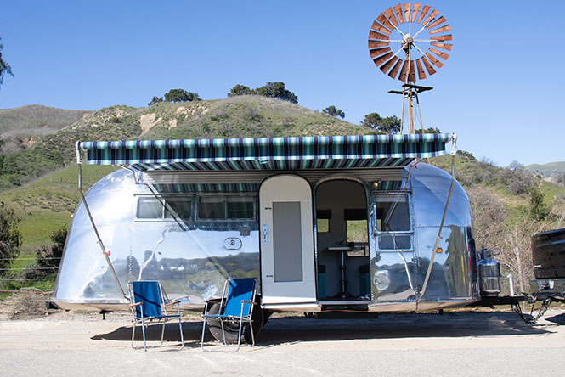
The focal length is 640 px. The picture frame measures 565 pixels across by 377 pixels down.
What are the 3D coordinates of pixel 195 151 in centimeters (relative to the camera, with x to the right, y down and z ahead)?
(-122, -52, 887)

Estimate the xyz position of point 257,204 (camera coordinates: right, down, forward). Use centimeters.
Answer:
(-39, 25, 1005)

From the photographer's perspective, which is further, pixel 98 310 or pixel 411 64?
pixel 411 64

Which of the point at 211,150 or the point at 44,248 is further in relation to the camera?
the point at 44,248

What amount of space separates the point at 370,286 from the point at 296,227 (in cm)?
146

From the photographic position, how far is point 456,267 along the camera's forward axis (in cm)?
993

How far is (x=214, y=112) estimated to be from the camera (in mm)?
77018

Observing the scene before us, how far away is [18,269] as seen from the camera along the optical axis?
15.9 m

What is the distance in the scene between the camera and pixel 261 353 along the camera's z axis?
8747 millimetres

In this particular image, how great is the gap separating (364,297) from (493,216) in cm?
1032

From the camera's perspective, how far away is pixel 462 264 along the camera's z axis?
32.8ft

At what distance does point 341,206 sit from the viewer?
12091 millimetres

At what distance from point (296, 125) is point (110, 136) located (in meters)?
24.2

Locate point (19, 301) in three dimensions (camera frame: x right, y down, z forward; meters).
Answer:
(-6.01, 2.59, 14.50)

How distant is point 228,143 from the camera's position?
877 centimetres

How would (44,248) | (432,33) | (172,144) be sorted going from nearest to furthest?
(172,144), (432,33), (44,248)

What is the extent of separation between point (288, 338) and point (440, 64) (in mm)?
7623

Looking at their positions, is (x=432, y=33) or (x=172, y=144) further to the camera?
(x=432, y=33)

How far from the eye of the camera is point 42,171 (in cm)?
6901

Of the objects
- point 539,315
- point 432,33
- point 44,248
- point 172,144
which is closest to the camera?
point 172,144

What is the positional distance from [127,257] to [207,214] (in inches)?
54.8

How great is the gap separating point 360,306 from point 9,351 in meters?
5.08

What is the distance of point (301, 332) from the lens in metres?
11.1
